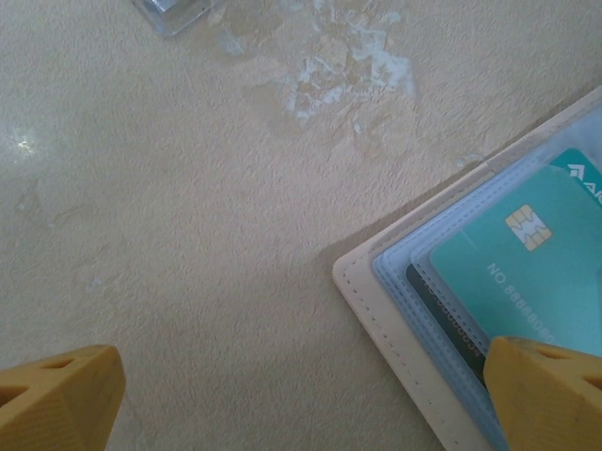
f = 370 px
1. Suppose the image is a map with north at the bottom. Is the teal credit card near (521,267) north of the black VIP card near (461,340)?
No
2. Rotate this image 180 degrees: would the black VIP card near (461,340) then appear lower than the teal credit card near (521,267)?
No
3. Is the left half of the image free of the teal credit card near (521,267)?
Yes
